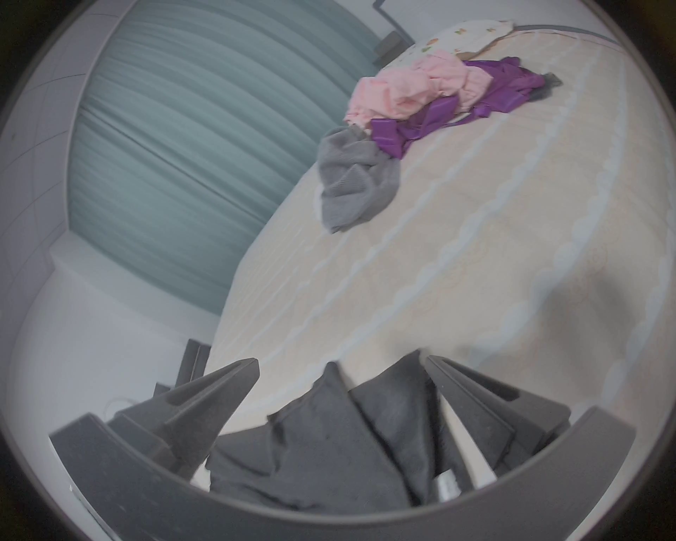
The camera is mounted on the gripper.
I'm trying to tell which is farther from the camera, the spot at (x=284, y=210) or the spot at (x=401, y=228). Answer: spot at (x=284, y=210)
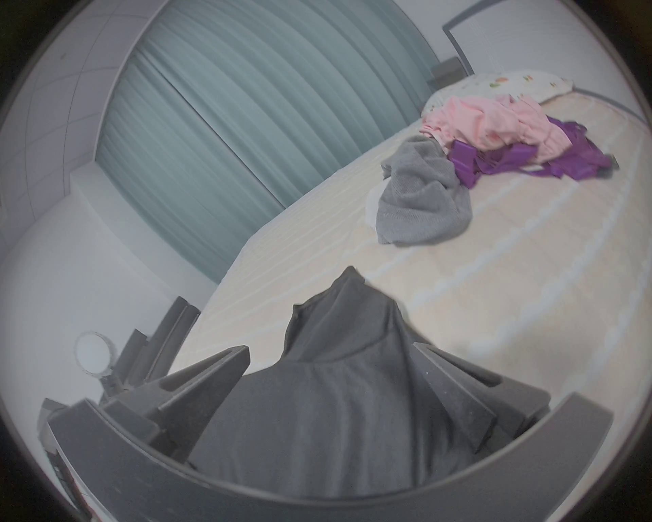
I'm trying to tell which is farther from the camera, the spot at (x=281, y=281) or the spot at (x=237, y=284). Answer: spot at (x=237, y=284)
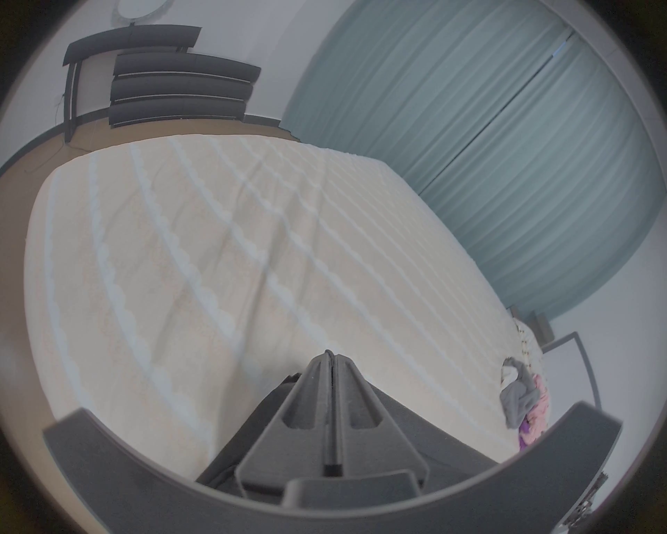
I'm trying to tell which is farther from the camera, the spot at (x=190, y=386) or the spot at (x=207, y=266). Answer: spot at (x=207, y=266)
